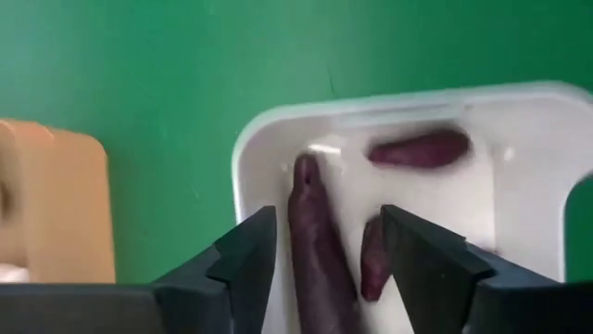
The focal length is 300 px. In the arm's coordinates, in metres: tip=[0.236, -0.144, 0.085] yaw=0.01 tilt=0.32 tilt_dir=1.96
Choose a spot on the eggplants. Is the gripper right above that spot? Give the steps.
Eggplants: pixel (315, 242)
Going straight down, the gripper lands at: (331, 192)
Gap right in the picture ~ -0.009 m
Gap up in the picture ~ -0.027 m
Picture right, in the arm's axes = (cos(yaw), sin(yaw)) = (cos(0.01), sin(0.01)) = (1.000, 0.010)
Picture up, in the arm's axes = (-sin(yaw), cos(yaw)) = (-0.010, 1.000)
Move = gap right * picture right + gap up * picture up = -0.009 * (1.000, 0.010) + (-0.027) * (-0.010, 1.000) = (-0.009, -0.027) m
Goal = tip + move = (0.236, -0.144) + (-0.009, -0.027) = (0.227, -0.171) m
Length of the move = sqrt((-0.009)**2 + (-0.027)**2) = 0.028 m
Lined up (within 0.02 m)? 0.028 >= 0.02, so no
